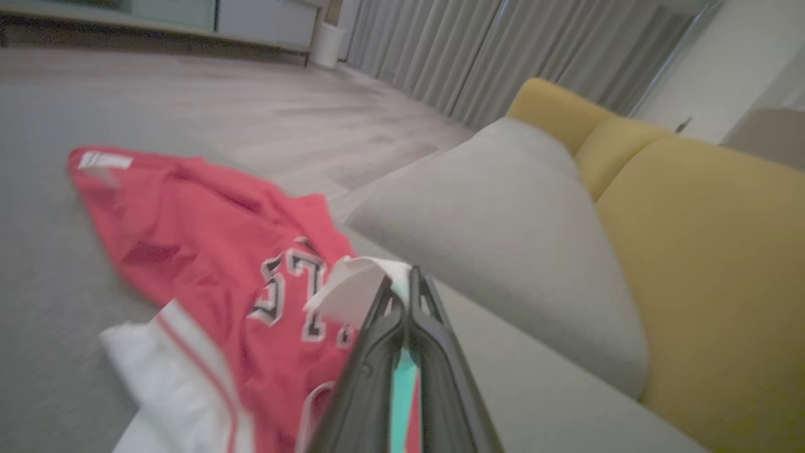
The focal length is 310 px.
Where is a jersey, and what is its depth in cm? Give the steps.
Position in the image: (227, 249)
Edges: (162, 308), (347, 240)
Apparent size = sqrt((347 - 162)**2 + (308 - 240)**2) = 197 px
True size ~ 15.7 cm
Distance from the camera = focal length * true size / apparent size = 310 * 15.7 / 197 = 24.7 cm
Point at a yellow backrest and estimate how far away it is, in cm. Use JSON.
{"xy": [700, 205], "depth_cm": 64.5}
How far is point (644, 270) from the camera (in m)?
0.704
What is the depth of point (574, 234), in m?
0.698
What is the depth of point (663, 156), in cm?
96.0
